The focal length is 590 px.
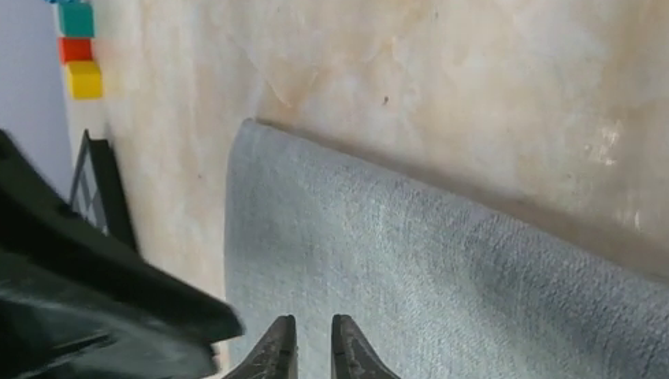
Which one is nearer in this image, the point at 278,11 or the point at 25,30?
the point at 278,11

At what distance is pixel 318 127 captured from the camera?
0.765 ft

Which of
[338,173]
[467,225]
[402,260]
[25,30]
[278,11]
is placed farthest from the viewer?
[25,30]

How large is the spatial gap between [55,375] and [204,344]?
5.9cm

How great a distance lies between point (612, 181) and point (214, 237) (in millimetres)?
257

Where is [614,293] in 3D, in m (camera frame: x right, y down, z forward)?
(0.061, 0.023, 0.128)

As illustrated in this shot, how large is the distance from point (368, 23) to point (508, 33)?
0.059 meters

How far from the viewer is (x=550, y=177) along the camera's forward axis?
144 mm

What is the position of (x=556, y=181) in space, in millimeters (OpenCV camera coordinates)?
(53, -2, 143)

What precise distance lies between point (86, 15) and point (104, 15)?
44mm

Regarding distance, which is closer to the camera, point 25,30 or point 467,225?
point 467,225

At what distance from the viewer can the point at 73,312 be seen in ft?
0.621

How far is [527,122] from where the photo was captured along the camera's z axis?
0.148 m

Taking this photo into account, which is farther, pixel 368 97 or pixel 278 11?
pixel 278 11

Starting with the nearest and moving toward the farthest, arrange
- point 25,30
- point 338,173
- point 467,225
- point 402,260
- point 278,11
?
point 467,225, point 402,260, point 338,173, point 278,11, point 25,30

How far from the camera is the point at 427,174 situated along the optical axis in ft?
0.598

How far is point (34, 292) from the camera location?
18.8 centimetres

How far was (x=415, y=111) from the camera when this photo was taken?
0.604 ft

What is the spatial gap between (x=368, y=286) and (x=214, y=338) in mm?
58

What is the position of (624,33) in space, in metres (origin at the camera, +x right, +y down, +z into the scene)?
(0.060, -0.032, 0.125)

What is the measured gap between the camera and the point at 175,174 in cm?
39.3

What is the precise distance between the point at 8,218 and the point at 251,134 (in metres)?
0.109

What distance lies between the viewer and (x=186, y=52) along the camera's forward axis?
346mm
